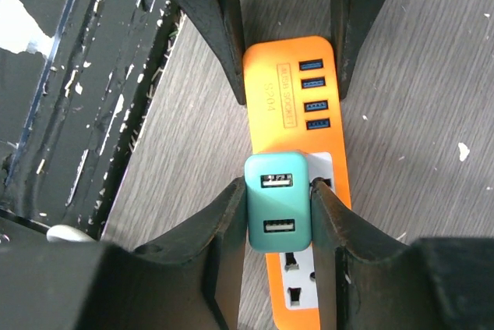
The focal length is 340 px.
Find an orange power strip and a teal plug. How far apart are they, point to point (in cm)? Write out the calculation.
Orange power strip: at (290, 78), depth: about 17.5 cm
Teal plug: at (276, 177), depth: about 13.4 cm
Offset in the image plane: about 4.8 cm
Depth offset = 17.5 - 13.4 = 4.1 cm
Straight-line distance = sqrt(offset in the image plane^2 + depth offset^2) = sqrt(4.8^2 + 4.1^2) = 6.3 cm
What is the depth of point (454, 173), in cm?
20.4
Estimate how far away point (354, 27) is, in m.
0.15
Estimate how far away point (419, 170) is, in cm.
20.5
